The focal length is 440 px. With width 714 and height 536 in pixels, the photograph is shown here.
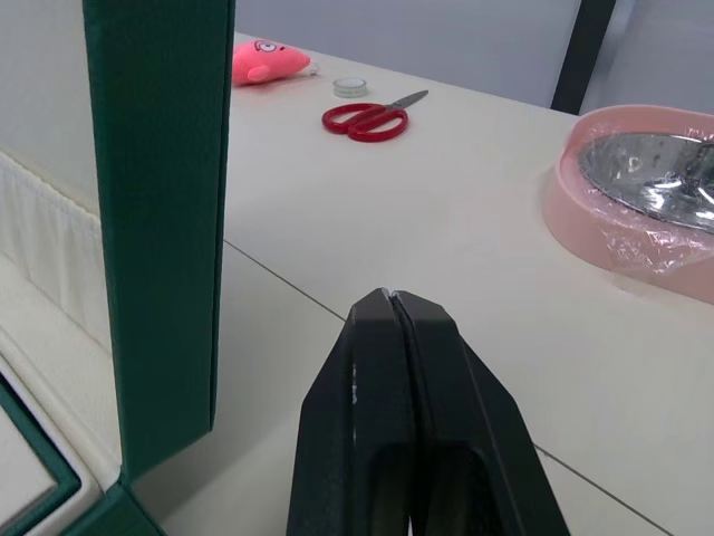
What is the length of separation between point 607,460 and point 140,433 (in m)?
0.176

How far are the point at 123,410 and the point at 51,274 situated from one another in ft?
0.269

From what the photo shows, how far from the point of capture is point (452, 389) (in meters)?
0.064

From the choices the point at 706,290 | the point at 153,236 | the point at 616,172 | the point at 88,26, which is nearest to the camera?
the point at 88,26

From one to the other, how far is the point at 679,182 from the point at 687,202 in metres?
0.018

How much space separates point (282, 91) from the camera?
21.57 inches

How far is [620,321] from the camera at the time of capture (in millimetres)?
252

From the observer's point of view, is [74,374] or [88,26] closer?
[88,26]

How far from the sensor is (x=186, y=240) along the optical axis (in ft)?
0.311

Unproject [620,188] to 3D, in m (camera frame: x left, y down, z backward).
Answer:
(-0.198, -0.059, -0.322)

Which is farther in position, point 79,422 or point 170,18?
point 79,422

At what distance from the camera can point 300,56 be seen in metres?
0.569

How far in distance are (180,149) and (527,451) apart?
0.265ft

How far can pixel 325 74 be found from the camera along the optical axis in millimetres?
601

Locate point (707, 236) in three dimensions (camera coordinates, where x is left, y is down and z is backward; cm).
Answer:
(-20.4, -1.8, -24.9)

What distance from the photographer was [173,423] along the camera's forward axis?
0.116 m

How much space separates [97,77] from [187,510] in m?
0.153

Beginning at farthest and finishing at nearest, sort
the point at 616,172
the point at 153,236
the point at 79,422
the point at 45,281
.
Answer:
1. the point at 616,172
2. the point at 45,281
3. the point at 79,422
4. the point at 153,236

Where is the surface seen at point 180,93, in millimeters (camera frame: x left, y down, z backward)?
(33, -33, -82)

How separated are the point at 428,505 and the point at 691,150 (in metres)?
0.380

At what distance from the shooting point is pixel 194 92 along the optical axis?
0.273ft

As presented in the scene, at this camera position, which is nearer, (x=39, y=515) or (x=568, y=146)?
(x=39, y=515)

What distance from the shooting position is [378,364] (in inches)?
2.61
